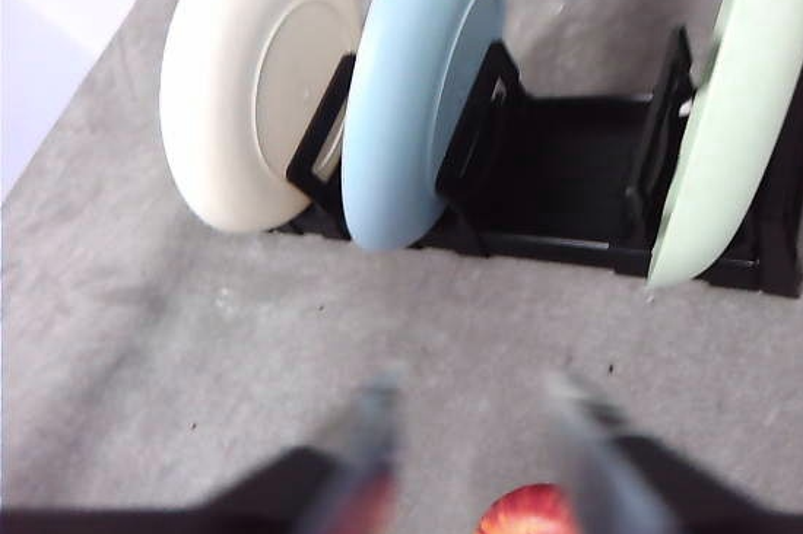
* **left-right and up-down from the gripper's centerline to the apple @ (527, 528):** Right by 1 in, down by 5 in.
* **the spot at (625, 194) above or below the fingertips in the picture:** Above.
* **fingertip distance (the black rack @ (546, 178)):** 12 in.
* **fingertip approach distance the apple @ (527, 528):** 4 in.
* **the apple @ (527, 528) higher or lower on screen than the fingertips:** Lower.
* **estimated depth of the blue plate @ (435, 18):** 11 in.
